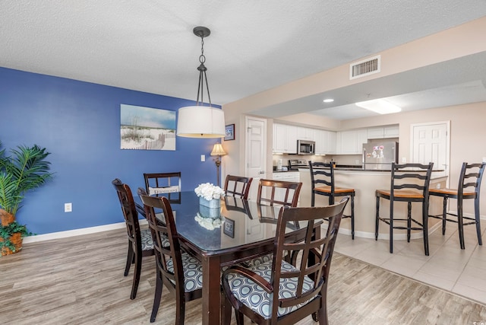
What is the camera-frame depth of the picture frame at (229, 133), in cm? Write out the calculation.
Edges: (229, 124), (229, 140)
Actual size parallel to the image plane ≈ 32.7 cm
Size in the image = 140 - 124 = 16 px
Focal length ≈ 230 px
Distance from the camera = focal length · actual size / size in the image = 230 · 32.7 / 16 = 470.1 cm
